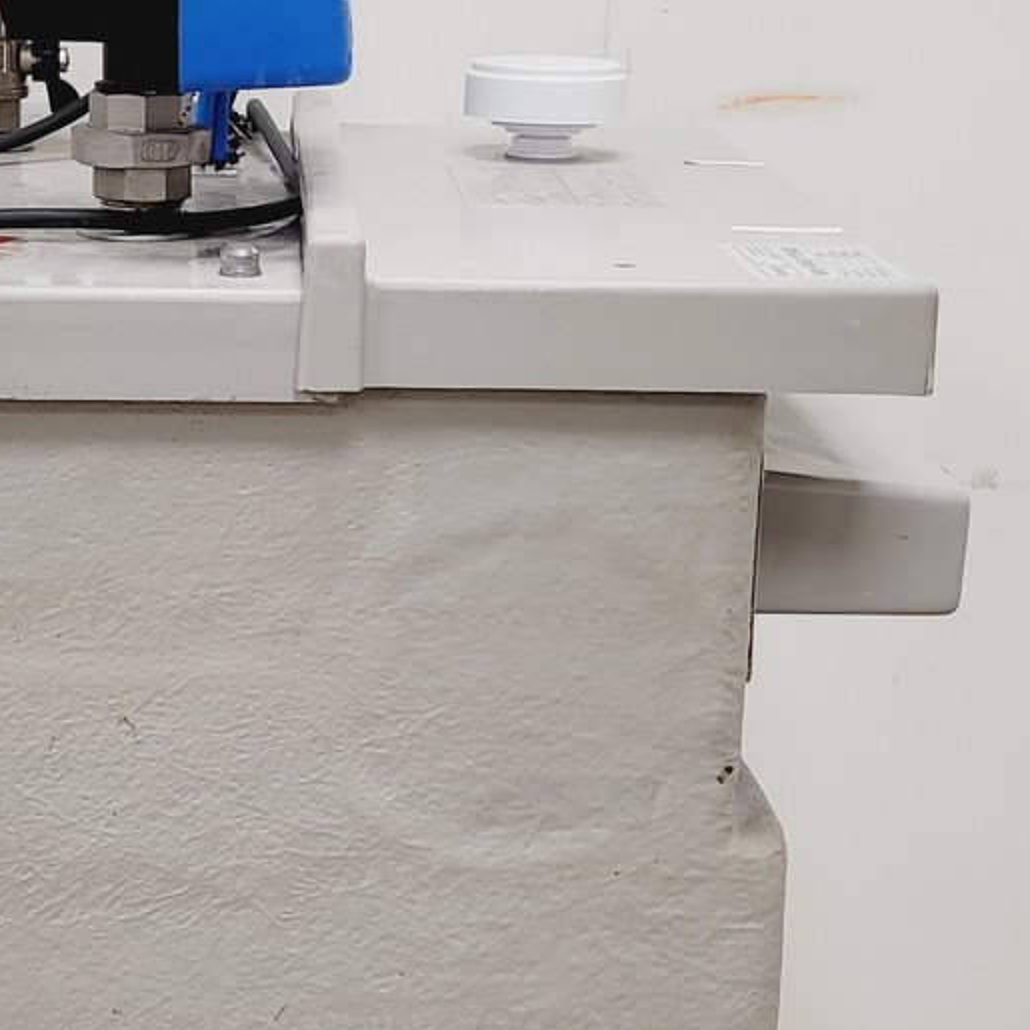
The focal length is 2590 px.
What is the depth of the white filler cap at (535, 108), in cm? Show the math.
Endpoints: (463, 102), (622, 104)
Physical size ≈ 8.9 cm
Size in the image = √((622 - 463)² + (104 - 102)²) = 159 px
Distance = focal length · physical size / size in the image = 2590 · 8.9 / 159 = 145.0 cm
